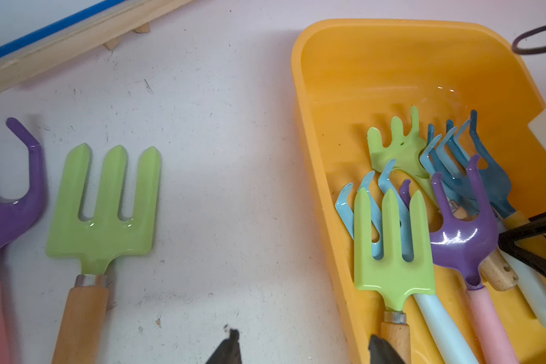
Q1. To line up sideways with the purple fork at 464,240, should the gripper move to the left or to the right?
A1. right

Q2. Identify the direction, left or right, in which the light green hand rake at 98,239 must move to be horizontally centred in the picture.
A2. right

